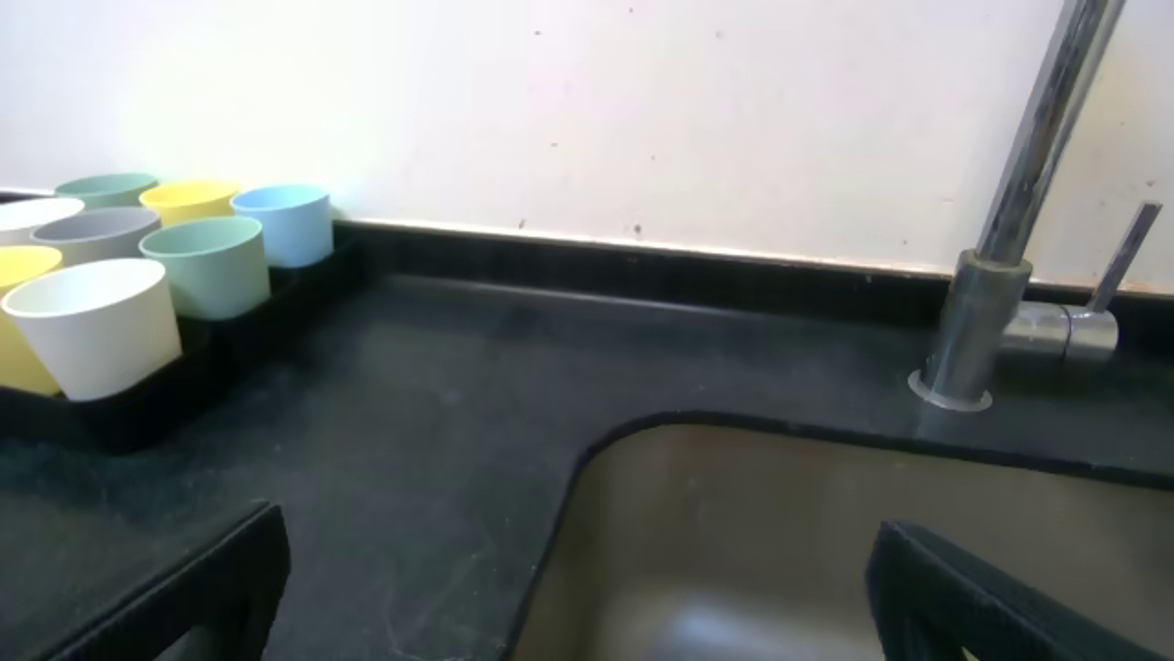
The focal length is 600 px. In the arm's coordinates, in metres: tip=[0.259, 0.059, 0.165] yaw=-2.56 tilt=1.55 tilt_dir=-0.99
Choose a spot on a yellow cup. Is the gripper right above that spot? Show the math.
Yellow cup: at (33, 379)
Going straight down, the gripper lands: below the image
Offset right in the image ≈ -0.338 m
Offset up in the image ≈ 0.222 m
Image right, in the arm's axes = (cos(yaw), sin(yaw)) = (cos(-2.56), sin(-2.56)) = (-0.836, -0.549)
Image up, in the arm's axes = (-sin(yaw), cos(yaw)) = (0.549, -0.836)
Move = offset right × image right + offset up × image up = -0.338 × (-0.836, -0.549) + 0.222 × (0.549, -0.836) = (0.404, 0.000) m
Target = tip + move = (0.259, 0.059) + (0.404, 0.000) = (0.663, 0.059) m
Distance to move = √(0.404² + 0.000²) = 0.404 m
Lined up (within 0.02 m)? 0.404 ≥ 0.02, so no
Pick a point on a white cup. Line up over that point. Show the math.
White cup: at (92, 313)
Going straight down, the gripper lands: below the image
Offset right in the image ≈ -0.263 m
Offset up in the image ≈ 0.201 m
Image right, in the arm's axes = (cos(yaw), sin(yaw)) = (cos(-2.56), sin(-2.56)) = (-0.836, -0.549)
Image up, in the arm's axes = (-sin(yaw), cos(yaw)) = (0.549, -0.836)
Move = offset right × image right + offset up × image up = -0.263 × (-0.836, -0.549) + 0.201 × (0.549, -0.836) = (0.330, -0.024) m
Target = tip + move = (0.259, 0.059) + (0.330, -0.024) = (0.589, 0.035) m
Distance to move = √(0.330² + (-0.024)²) = 0.331 m
Lined up to begin with (within 0.02 m)? 0.331 ≥ 0.02, so no
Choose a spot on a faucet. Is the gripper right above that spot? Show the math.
Faucet: at (993, 324)
Going straight down, the gripper lands: below the image
Offset right in the image ≈ 0.232 m
Offset up in the image ≈ 0.238 m
Image right, in the arm's axes = (cos(yaw), sin(yaw)) = (cos(-2.56), sin(-2.56)) = (-0.836, -0.549)
Image up, in the arm's axes = (-sin(yaw), cos(yaw)) = (0.549, -0.836)
Move = offset right × image right + offset up × image up = 0.232 × (-0.836, -0.549) + 0.238 × (0.549, -0.836) = (-0.063, -0.326) m
Target = tip + move = (0.259, 0.059) + (-0.063, -0.326) = (0.196, -0.267) m
Distance to move = √((-0.063)² + (-0.326)²) = 0.332 m
Lined up (within 0.02 m)? 0.332 ≥ 0.02, so no
